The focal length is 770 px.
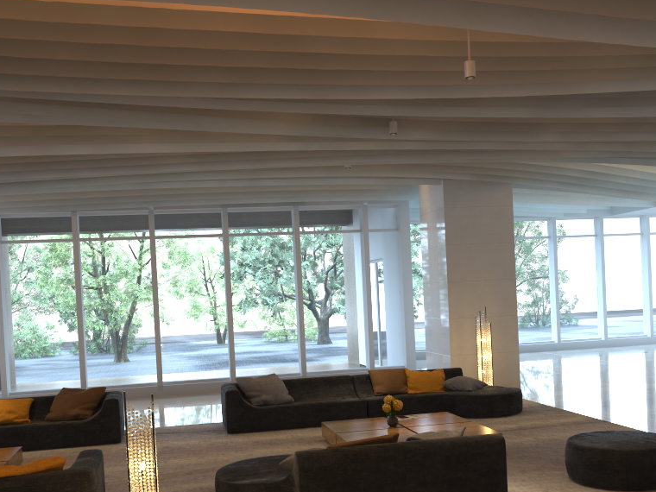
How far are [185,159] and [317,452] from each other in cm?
557

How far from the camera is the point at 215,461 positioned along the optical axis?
8.11 m

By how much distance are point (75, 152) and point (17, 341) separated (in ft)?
21.1

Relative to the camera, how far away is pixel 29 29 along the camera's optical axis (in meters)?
5.80

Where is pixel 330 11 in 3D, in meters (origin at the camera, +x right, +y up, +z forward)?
(0.01, 1.45, 4.93)

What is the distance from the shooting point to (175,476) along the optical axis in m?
7.50

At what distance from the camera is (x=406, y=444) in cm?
579

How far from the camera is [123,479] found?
745 centimetres

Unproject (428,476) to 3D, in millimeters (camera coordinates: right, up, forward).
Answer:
(772, -1761, 5746)

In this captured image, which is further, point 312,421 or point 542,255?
point 542,255

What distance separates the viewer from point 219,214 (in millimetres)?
14858

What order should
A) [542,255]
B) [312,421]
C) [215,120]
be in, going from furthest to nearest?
[542,255] > [312,421] > [215,120]

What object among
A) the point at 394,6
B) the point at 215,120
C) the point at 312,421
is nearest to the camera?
the point at 394,6

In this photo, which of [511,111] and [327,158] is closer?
[511,111]

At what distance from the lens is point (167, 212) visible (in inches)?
574

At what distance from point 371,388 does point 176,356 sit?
5.12m

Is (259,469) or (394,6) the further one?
(259,469)

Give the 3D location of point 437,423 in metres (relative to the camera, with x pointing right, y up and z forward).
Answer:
(1.25, -2.02, 8.62)

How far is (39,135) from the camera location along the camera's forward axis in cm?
856

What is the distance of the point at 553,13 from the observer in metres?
5.61

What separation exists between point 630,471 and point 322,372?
30.2 ft

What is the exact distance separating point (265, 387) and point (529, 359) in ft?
31.3

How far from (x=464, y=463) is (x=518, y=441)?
2.87 meters
